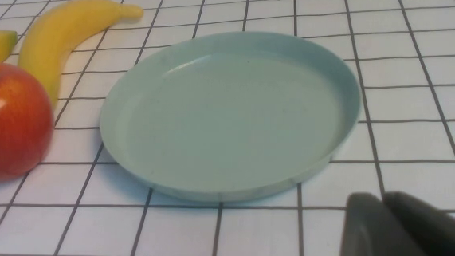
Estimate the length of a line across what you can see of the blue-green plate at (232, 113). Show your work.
Actual size: about 18.6 cm
Edges: (99, 128), (360, 107)
Apparent size = sqrt((360 - 99)^2 + (128 - 107)^2) = 262 px
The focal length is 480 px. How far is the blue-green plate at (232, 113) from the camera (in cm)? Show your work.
Depth = focal length * actual size / apparent size = 480 * 18.6 / 262 = 34.1 cm
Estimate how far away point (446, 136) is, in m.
0.325
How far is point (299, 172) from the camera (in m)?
0.295
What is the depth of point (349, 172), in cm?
31.2
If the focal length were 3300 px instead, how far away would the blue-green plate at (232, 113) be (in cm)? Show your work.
Depth = focal length * actual size / apparent size = 3300 * 18.6 / 262 = 234.3 cm
